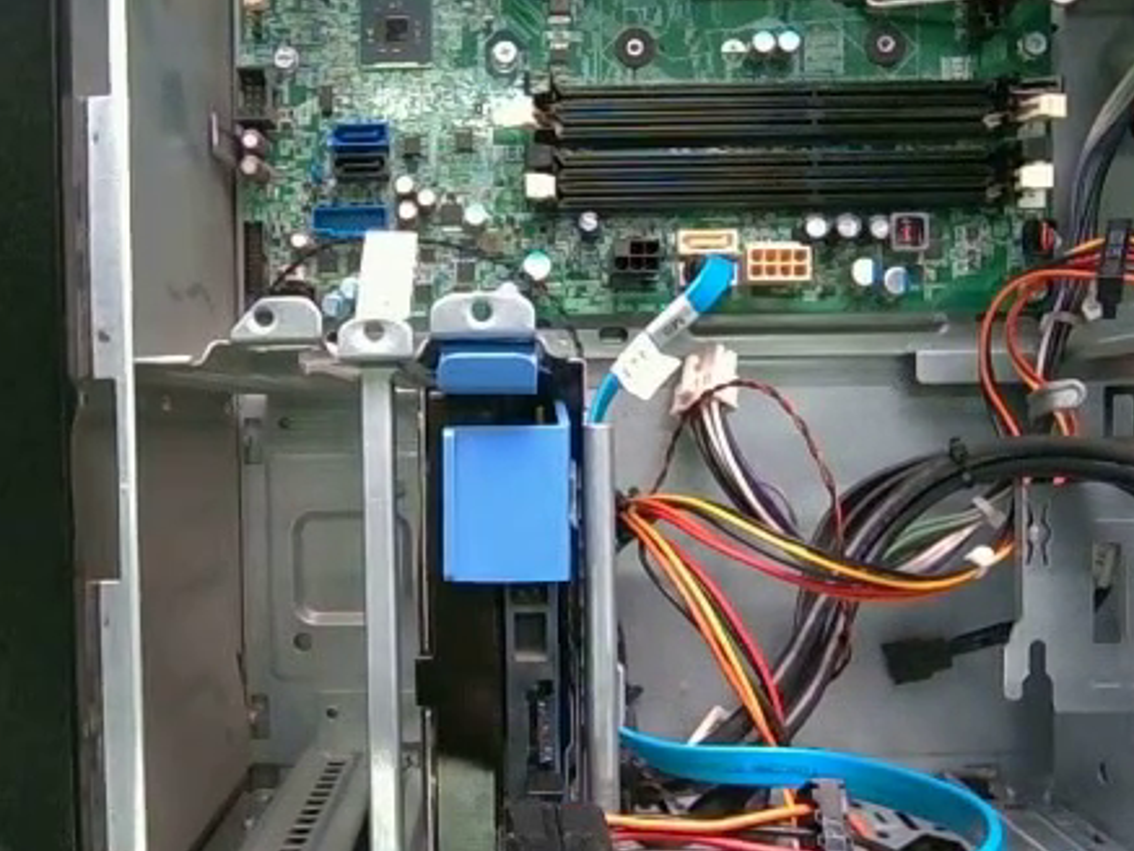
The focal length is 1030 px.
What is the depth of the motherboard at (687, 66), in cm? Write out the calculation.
Physical span ≈ 24.2 cm
Endpoints: (242, 66), (1052, 66)
Span in pixels = 1052 - 242 = 810 px
Distance from the camera = focal length · physical span / span in pixels = 1030 · 24.2 / 810 = 30.8 cm
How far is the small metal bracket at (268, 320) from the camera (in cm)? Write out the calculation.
Physical span ≈ 1.3 cm
Endpoints: (240, 320), (320, 320)
Span in pixels = 320 - 240 = 80 px
Distance from the camera = focal length · physical span / span in pixels = 1030 · 1.3 / 80 = 16.7 cm
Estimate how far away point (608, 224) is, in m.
0.307
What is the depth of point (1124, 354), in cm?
26.6
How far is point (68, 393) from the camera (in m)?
0.157
